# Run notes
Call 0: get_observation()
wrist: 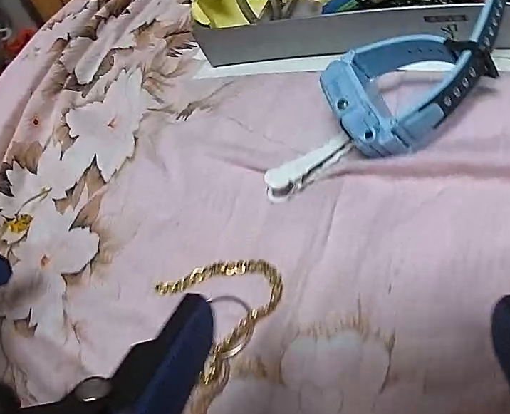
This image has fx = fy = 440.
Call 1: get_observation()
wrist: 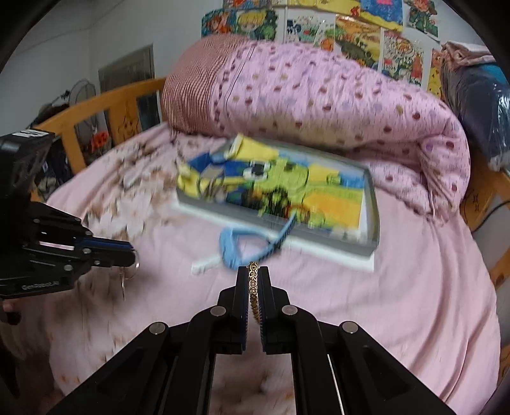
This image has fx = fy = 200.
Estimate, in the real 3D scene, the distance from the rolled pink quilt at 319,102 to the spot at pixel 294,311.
40.9 cm.
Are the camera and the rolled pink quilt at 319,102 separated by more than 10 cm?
Yes.
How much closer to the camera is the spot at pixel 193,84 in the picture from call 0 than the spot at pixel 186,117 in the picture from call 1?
21.2 cm.
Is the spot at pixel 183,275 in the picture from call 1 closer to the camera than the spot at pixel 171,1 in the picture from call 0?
Yes.
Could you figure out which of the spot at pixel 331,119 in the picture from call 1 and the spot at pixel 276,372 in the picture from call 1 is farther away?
The spot at pixel 331,119 in the picture from call 1.
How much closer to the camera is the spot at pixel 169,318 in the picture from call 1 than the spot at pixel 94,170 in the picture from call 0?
9.7 cm.
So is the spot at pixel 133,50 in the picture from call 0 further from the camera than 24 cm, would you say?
Yes.
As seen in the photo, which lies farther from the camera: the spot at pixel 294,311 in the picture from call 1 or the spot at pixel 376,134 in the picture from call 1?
The spot at pixel 376,134 in the picture from call 1.
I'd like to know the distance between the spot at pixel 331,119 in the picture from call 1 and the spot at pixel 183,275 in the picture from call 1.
39.1 cm.
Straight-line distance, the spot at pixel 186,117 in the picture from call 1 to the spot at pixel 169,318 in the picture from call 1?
55.3 cm.
